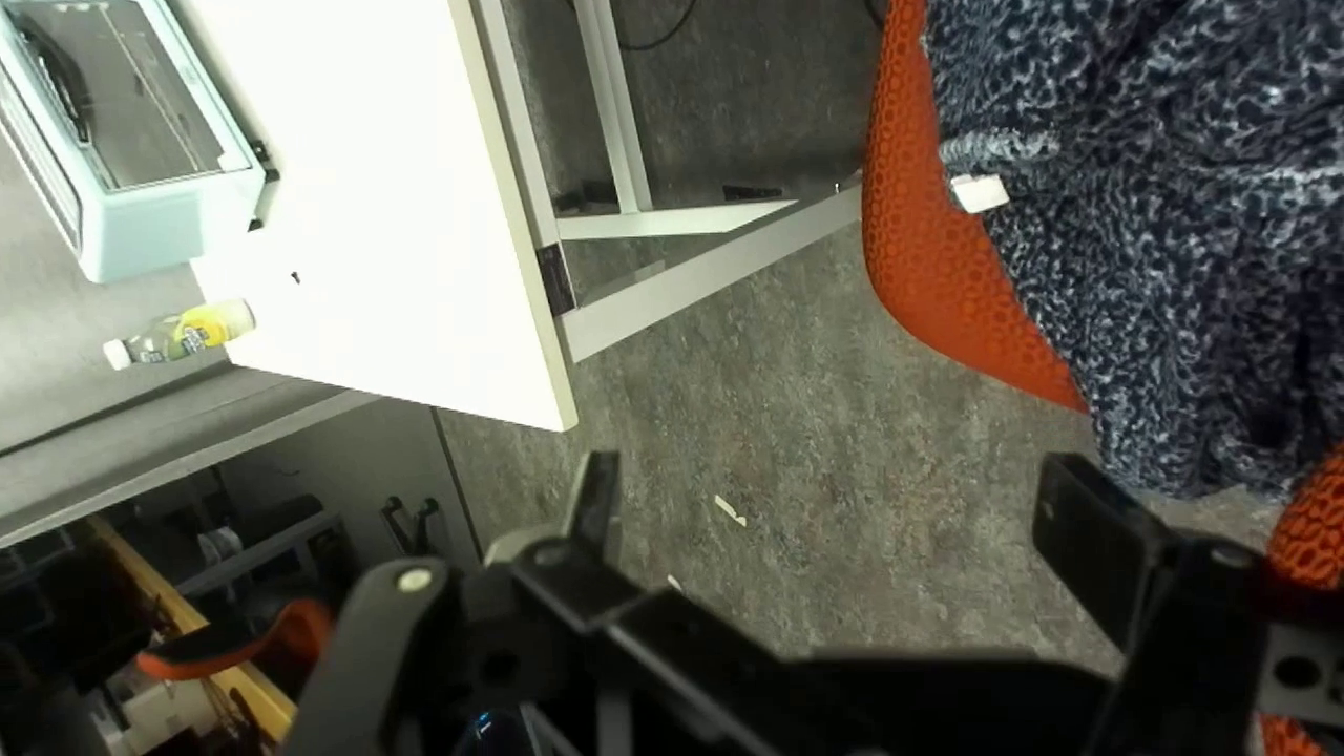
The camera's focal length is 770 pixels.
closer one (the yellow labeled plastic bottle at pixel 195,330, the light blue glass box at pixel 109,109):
the light blue glass box
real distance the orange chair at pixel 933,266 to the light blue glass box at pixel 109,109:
0.926 m
